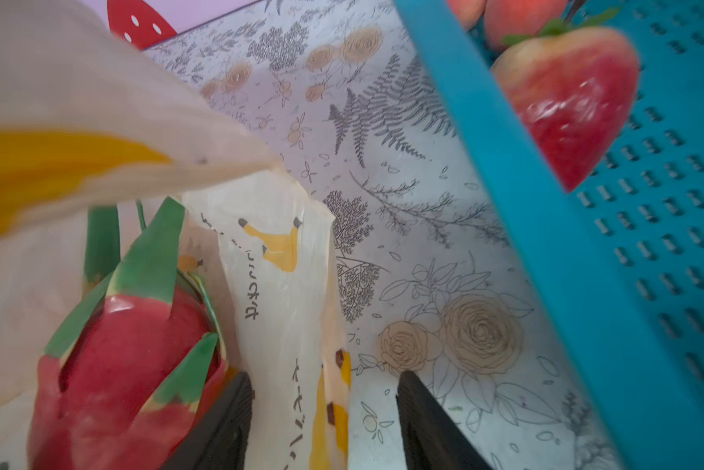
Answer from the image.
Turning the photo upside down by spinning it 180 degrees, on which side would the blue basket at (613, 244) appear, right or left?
Left
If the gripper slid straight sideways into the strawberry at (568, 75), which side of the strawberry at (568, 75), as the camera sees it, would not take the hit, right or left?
Right
